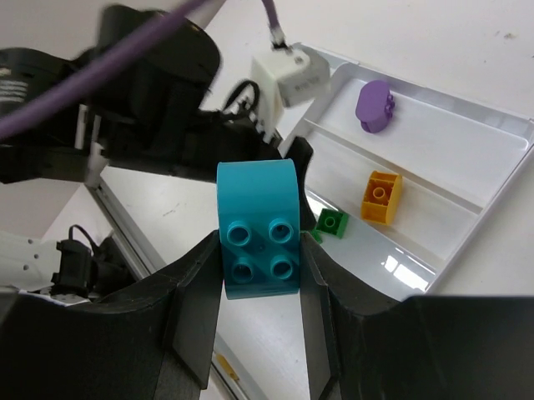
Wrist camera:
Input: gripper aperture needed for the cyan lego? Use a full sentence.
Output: In reality, the cyan lego is 0.031 m wide.
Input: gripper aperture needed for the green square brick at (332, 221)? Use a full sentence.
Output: In reality, the green square brick at (332, 221) is 0.036 m wide.
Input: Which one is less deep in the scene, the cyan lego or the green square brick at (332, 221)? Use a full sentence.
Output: Of the cyan lego and the green square brick at (332, 221), the shallower in depth is the cyan lego.
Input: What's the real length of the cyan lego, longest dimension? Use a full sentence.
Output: At full length, the cyan lego measures close to 0.056 m.
